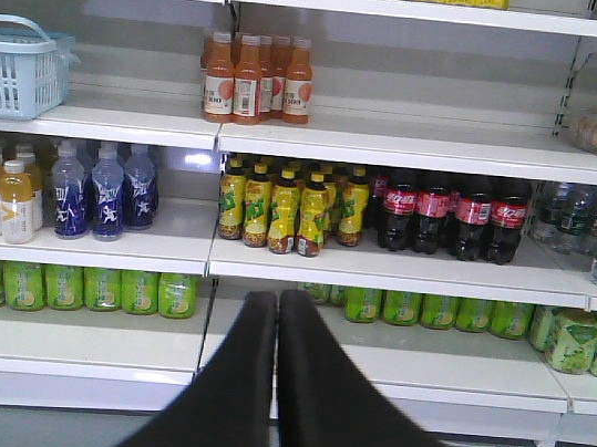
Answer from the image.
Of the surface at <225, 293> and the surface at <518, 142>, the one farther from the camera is the surface at <225, 293>.
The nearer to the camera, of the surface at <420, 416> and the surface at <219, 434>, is the surface at <219, 434>.
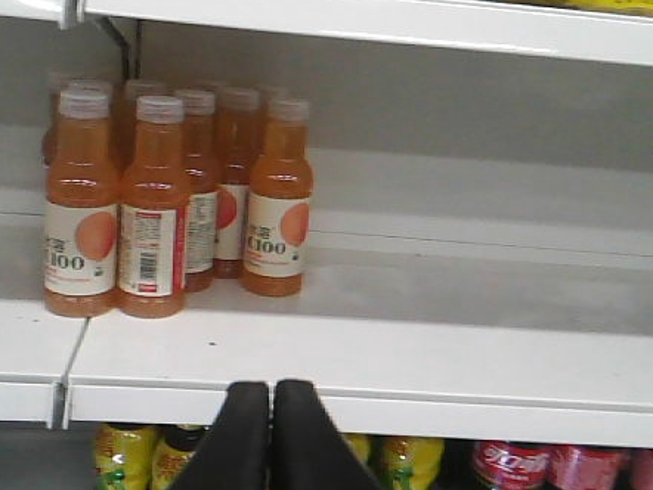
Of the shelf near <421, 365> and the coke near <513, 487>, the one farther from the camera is the coke.
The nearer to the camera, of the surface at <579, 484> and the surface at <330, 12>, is the surface at <330, 12>.
